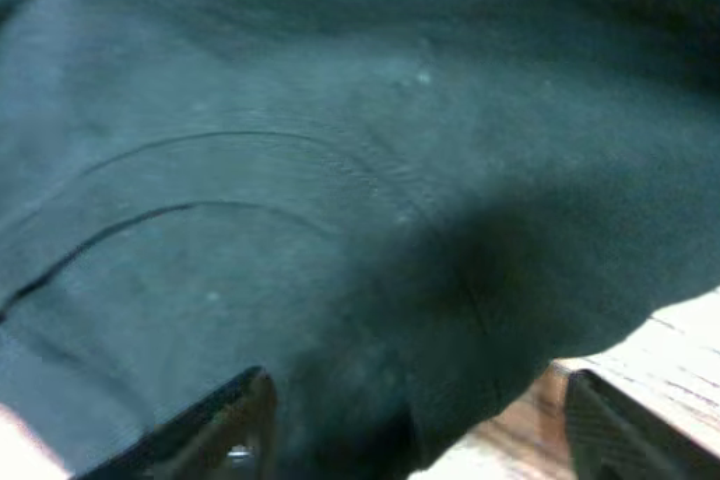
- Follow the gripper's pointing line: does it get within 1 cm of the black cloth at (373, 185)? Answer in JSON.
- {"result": false}
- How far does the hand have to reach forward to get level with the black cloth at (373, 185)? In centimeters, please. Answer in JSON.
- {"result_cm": 5.0}
